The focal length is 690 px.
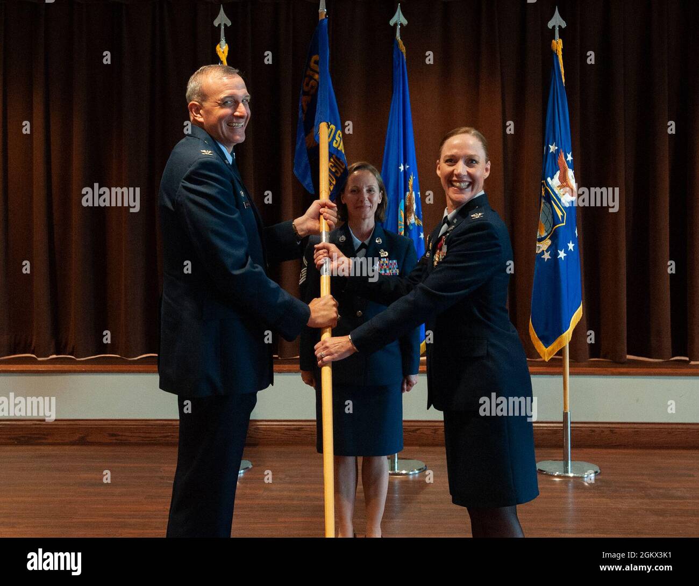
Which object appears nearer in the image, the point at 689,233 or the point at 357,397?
the point at 357,397

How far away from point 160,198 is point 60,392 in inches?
122

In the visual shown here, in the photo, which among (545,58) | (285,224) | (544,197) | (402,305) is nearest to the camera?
(402,305)

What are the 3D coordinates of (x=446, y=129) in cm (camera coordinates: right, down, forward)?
(72, -122, 514)

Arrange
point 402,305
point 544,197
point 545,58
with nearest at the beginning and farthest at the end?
point 402,305 < point 544,197 < point 545,58

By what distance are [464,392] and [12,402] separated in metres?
3.84

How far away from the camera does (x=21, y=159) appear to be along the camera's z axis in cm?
521

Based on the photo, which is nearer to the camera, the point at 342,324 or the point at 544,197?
the point at 342,324

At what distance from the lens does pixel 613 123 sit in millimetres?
4934

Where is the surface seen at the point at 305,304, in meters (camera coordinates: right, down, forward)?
(-0.15, 0.04, 2.25)

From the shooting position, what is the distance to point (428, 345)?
2303mm

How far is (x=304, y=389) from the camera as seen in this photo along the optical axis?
4.73 metres

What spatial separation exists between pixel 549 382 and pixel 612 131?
6.15ft

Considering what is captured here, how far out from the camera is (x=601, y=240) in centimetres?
505

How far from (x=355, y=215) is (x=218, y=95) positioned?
962 millimetres

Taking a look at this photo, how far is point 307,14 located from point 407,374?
3.24 m

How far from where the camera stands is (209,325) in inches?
82.4

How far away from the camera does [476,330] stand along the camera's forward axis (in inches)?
82.2

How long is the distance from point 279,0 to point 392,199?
1.92 meters

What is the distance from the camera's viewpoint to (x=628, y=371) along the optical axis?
4633mm

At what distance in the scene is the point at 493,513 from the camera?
2.04 m

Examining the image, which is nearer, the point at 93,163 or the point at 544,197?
the point at 544,197

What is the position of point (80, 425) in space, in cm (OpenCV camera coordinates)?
(-185, 91, 473)
